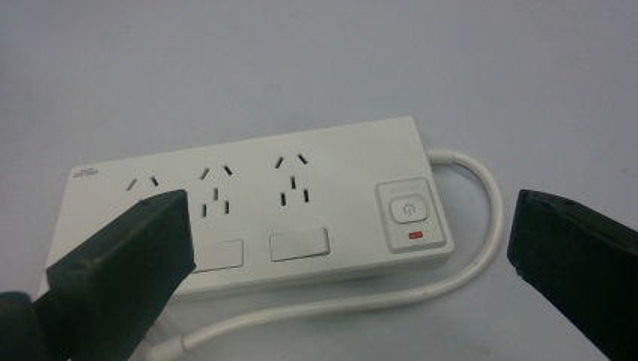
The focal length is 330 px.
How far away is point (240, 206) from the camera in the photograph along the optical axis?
0.588 feet

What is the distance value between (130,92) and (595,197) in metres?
0.330

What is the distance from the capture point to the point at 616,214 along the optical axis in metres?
0.185

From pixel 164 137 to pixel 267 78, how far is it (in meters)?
0.088

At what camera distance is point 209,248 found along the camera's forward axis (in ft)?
0.555

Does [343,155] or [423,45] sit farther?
[423,45]

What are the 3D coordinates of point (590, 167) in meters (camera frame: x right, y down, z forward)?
(0.167, -0.008, 0.199)

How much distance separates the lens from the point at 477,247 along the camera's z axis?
182 mm

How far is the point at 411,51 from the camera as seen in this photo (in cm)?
25.4

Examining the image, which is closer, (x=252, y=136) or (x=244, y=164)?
(x=244, y=164)

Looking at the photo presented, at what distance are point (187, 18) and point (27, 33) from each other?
15.3 cm

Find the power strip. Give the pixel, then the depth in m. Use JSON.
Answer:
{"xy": [258, 211], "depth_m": 0.177}

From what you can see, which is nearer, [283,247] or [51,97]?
[283,247]

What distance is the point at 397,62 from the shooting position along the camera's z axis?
0.250 m

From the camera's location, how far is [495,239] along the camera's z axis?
0.584 ft

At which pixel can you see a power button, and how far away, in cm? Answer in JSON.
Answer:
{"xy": [407, 208], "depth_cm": 16.9}

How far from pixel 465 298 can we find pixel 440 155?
82mm

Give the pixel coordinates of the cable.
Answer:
(495,221)

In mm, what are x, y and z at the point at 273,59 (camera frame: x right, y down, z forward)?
(-37, -97, 263)

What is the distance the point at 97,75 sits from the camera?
0.889 ft
